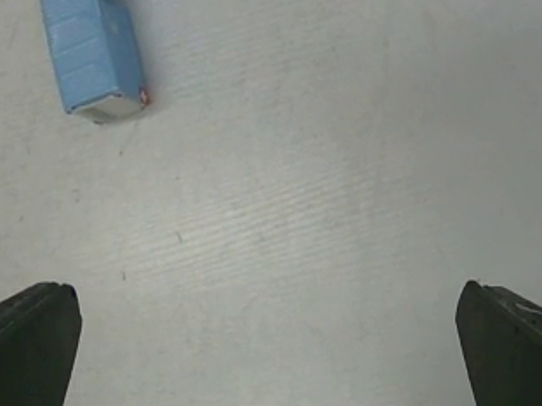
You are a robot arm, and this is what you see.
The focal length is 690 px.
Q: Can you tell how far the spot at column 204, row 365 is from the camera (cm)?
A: Roughly 36.1 cm.
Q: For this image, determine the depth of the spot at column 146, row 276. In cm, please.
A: 37.2 cm.
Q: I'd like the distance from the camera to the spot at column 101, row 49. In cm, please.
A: 34.8 cm, roughly.
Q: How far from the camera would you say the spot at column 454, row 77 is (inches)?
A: The spot at column 454, row 77 sits about 13.7 in away.
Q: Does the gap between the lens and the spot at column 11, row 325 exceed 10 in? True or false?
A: False.
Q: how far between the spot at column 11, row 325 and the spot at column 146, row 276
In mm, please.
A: Roughly 257 mm.
